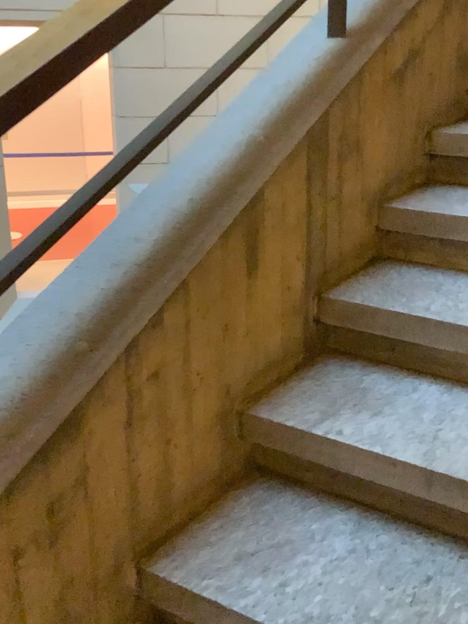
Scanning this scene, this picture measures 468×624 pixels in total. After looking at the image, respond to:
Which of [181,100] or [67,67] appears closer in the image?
[67,67]

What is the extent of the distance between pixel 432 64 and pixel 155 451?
139 cm

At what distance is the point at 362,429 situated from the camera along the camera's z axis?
4.94ft

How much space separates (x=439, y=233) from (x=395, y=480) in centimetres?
74

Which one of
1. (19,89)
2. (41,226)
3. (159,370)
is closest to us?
(19,89)

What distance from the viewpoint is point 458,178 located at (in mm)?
2146

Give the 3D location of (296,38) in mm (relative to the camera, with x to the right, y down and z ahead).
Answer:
(154, -682, 1910)

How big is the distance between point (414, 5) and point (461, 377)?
101 cm

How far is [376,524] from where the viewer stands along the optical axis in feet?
4.81

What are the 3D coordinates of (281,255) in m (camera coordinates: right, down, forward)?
(0.10, -0.12, 1.64)

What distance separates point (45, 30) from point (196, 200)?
0.45 meters

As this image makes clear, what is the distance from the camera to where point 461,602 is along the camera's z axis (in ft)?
4.15

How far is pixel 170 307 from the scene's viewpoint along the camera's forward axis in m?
1.36

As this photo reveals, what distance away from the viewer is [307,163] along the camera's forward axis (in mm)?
1666

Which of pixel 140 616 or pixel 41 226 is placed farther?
pixel 140 616

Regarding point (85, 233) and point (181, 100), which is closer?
point (85, 233)

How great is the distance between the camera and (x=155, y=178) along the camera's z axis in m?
1.59

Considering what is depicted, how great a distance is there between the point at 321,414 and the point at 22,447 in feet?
2.05

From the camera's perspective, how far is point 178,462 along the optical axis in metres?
1.46

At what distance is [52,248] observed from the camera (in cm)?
134

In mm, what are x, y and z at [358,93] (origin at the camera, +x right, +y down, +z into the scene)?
(291, -510, 1790)

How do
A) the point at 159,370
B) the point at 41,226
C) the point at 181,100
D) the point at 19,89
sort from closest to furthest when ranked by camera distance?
the point at 19,89, the point at 41,226, the point at 159,370, the point at 181,100

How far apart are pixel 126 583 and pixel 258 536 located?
24cm
